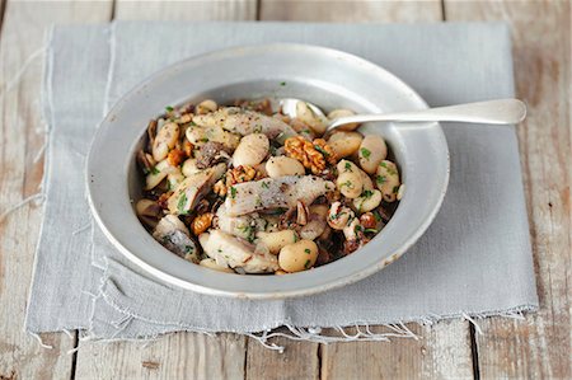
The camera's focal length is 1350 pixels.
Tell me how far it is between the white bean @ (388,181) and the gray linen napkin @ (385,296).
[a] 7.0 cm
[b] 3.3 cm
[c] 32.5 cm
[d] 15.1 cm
[a] 7.0 cm

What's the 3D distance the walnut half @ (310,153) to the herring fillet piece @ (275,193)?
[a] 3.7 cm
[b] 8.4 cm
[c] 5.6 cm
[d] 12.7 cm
[a] 3.7 cm

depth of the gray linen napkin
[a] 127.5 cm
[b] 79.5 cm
[b] 79.5 cm

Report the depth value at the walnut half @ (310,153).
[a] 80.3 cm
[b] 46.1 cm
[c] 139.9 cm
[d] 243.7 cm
[a] 80.3 cm

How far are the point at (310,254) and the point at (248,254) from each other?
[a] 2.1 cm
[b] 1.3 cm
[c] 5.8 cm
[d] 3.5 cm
[d] 3.5 cm

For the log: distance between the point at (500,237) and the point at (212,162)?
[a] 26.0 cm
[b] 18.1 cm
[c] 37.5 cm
[b] 18.1 cm

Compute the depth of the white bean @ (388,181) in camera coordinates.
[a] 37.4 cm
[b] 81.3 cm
[b] 81.3 cm

